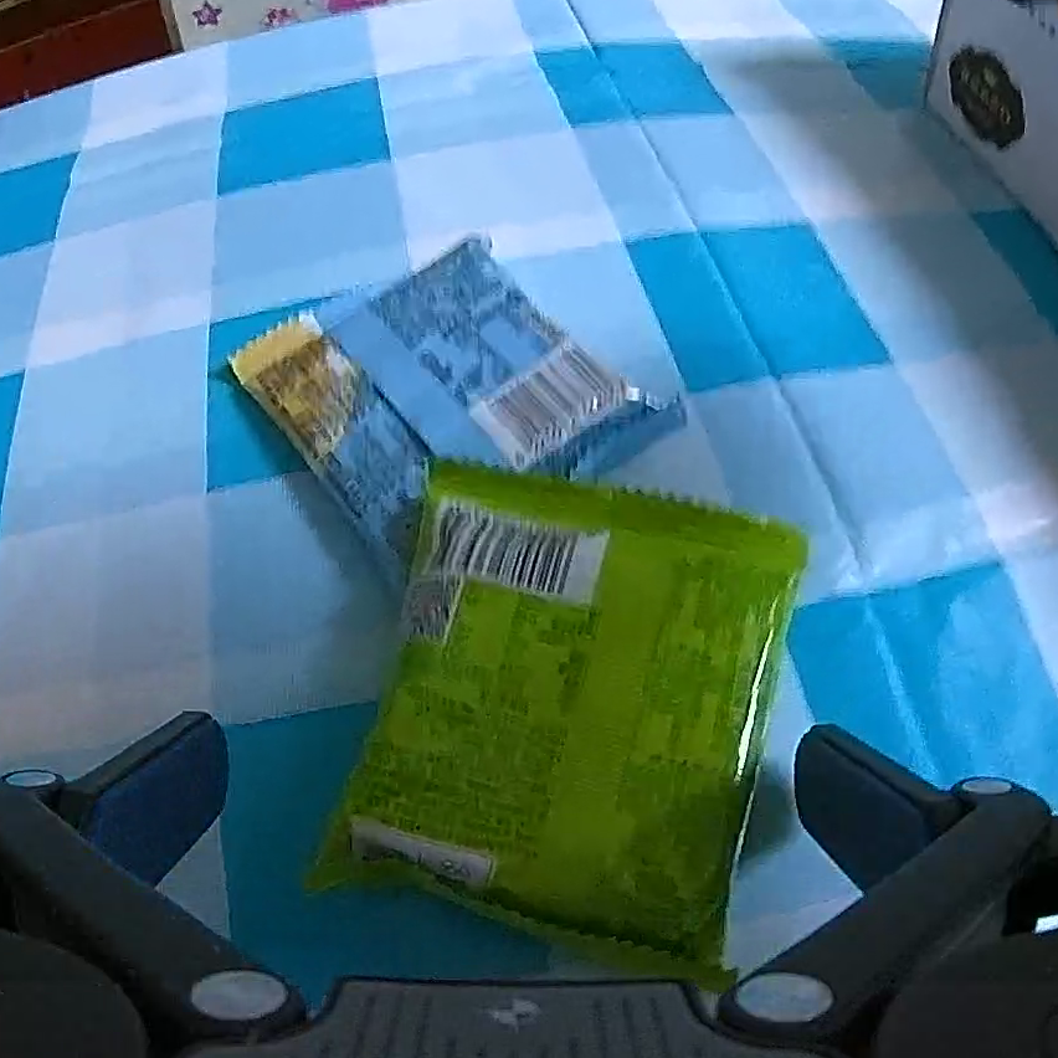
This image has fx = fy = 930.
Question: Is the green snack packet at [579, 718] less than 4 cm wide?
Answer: nope

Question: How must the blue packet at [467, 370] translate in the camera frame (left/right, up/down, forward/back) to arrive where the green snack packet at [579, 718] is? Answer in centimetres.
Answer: 2.0 cm to the right, then 6.2 cm down, then 4.5 cm back

